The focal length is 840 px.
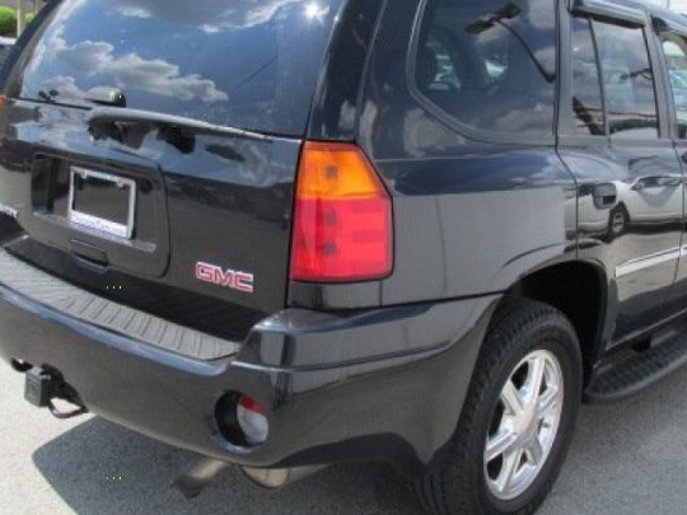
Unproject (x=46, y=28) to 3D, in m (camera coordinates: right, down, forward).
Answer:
(-1.10, -0.85, 3.12)

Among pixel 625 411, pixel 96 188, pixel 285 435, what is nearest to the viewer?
pixel 285 435

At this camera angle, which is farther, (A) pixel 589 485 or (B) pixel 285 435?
(A) pixel 589 485

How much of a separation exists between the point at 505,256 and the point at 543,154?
0.44 metres

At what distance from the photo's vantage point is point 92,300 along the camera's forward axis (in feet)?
8.66

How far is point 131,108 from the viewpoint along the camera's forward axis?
2.52m

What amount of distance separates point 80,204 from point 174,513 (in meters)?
1.07

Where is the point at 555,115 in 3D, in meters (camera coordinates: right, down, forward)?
(0.72, -0.48, 2.84)

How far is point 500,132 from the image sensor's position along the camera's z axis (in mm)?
2596

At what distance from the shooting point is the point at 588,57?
304 cm

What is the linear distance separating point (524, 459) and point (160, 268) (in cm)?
140

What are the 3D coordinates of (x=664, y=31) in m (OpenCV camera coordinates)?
(1.42, -1.00, 3.67)

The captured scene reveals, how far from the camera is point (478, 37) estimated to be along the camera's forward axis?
261 cm

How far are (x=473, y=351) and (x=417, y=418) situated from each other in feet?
0.88

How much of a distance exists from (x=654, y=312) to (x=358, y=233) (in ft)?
6.36

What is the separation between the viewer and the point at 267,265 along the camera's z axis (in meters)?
2.25

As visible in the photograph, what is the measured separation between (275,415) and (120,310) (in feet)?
2.32

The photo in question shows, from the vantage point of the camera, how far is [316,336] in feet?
6.97

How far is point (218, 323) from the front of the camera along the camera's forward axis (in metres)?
2.37

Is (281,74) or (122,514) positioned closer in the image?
(281,74)

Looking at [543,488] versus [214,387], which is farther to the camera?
[543,488]

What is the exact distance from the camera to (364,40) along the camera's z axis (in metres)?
2.25

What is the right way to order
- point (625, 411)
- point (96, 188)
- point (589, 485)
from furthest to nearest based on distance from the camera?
point (625, 411) → point (589, 485) → point (96, 188)
